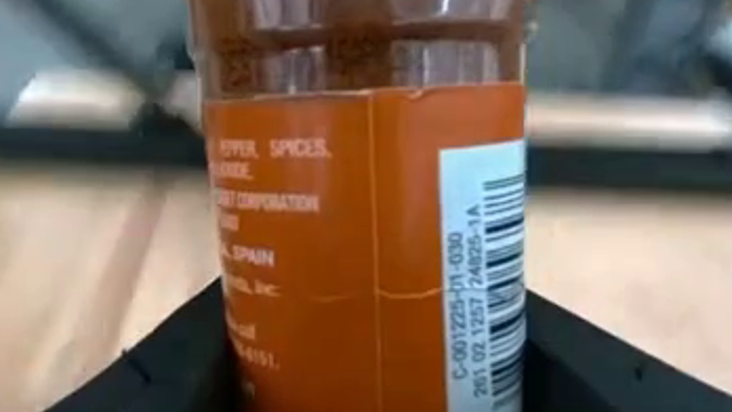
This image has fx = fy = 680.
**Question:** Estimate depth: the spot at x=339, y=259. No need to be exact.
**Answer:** 3 inches.

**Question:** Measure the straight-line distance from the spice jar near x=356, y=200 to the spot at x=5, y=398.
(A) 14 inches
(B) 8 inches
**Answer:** (A) 14 inches

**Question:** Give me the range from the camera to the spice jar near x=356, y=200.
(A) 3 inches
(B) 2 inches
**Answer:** (A) 3 inches

